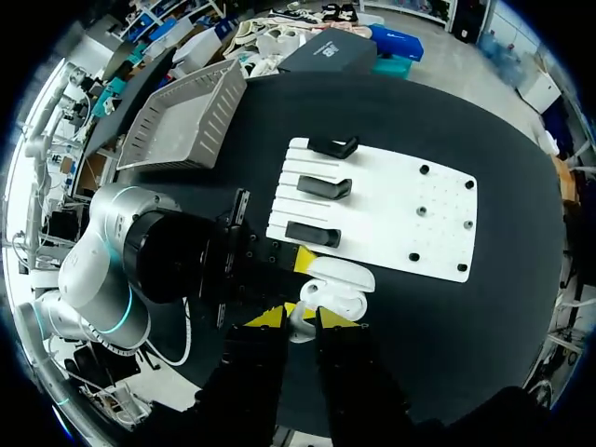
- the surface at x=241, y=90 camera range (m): 0.32
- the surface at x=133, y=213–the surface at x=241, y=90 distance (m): 0.33
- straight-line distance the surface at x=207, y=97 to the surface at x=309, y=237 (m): 0.44
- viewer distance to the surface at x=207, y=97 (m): 0.36
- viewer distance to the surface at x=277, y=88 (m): 0.31
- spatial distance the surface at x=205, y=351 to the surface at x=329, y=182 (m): 0.37
